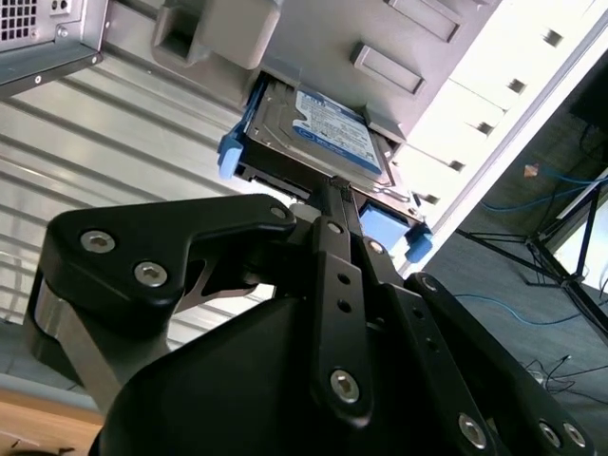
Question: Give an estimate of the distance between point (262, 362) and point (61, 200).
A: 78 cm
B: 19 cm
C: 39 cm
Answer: C: 39 cm

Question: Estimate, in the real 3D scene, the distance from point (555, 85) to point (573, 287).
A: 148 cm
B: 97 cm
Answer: B: 97 cm

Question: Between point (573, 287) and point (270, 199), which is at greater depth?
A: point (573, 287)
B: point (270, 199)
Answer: A: point (573, 287)

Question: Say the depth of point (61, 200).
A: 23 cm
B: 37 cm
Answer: B: 37 cm

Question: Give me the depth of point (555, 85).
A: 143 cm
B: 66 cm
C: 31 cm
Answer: C: 31 cm

